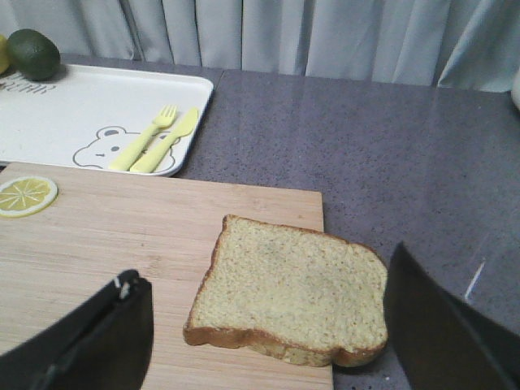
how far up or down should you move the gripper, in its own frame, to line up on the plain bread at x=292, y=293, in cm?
10.6 down
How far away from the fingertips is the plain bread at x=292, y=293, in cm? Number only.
18.5
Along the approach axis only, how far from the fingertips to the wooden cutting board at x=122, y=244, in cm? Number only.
20.5
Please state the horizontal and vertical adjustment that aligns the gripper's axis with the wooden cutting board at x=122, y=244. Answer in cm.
12.0 left, 9.6 down
